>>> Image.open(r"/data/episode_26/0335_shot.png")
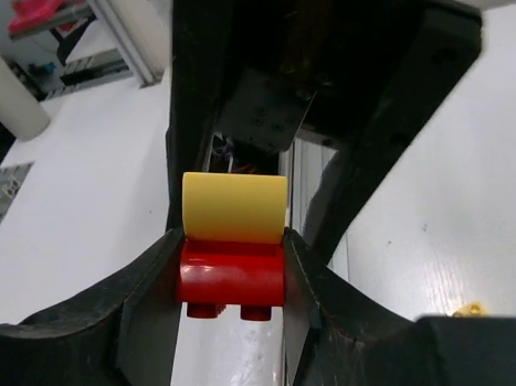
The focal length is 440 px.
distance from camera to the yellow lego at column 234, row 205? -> 13.2cm
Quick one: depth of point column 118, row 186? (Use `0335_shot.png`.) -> 68.5cm
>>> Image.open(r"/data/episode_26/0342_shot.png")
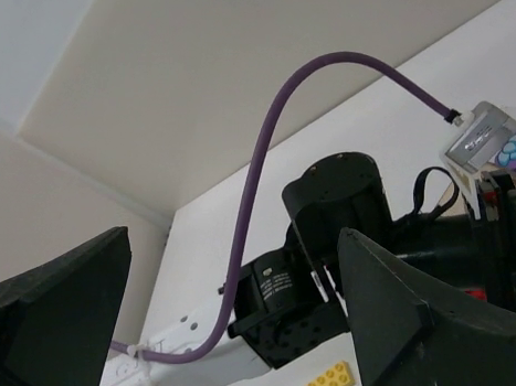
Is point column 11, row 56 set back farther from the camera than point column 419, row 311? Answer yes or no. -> Yes
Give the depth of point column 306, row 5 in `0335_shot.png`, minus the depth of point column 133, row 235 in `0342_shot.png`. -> -104.7cm
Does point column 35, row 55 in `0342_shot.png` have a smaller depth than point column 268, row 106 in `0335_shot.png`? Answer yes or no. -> No
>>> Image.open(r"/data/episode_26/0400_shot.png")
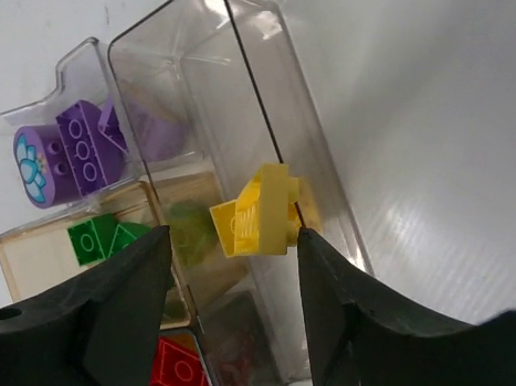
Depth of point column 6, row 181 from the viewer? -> 31.8cm
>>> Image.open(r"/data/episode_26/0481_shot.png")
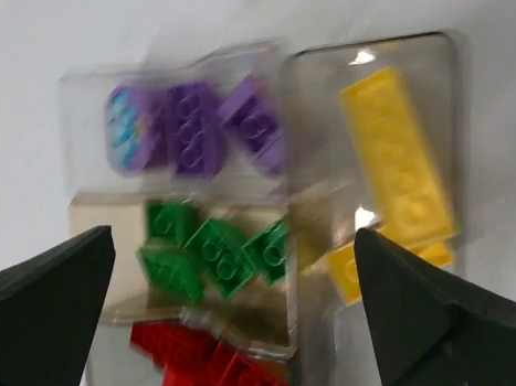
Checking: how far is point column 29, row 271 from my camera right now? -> 10.0cm
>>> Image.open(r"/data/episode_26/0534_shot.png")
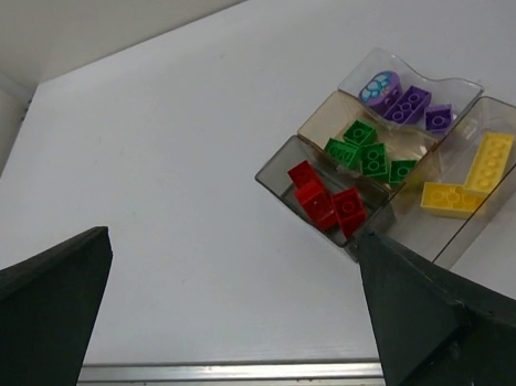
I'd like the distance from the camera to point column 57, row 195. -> 84.5cm
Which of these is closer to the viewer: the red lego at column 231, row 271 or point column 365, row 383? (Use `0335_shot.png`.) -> Point column 365, row 383
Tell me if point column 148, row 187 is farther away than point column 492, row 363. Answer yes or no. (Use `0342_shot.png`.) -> Yes
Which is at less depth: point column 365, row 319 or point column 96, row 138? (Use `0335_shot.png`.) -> Point column 365, row 319
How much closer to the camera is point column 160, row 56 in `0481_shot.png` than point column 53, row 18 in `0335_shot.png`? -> 97.2cm
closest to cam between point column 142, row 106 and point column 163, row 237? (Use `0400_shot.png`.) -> Point column 163, row 237
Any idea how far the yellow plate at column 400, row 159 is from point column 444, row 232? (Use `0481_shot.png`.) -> 4.2cm
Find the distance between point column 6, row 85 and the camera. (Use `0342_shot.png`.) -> 100.4cm
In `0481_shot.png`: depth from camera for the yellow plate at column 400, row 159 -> 22.1cm
